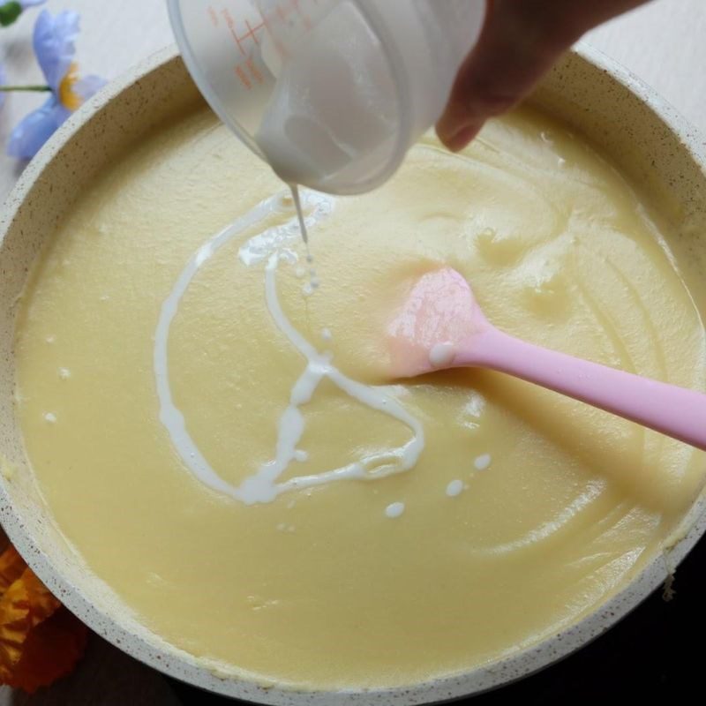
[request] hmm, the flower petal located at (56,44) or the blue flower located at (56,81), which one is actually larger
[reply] The blue flower.
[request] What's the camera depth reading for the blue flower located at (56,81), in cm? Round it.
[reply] 53cm.
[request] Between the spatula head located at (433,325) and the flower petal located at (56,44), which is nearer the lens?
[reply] The spatula head.
